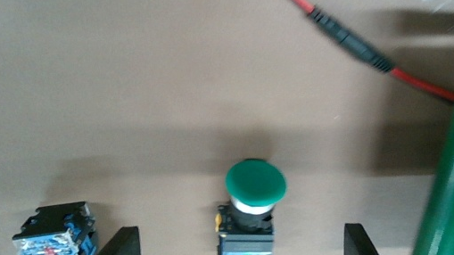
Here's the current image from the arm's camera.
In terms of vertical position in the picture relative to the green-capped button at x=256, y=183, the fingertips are further down.
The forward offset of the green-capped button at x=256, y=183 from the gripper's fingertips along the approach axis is 5cm.
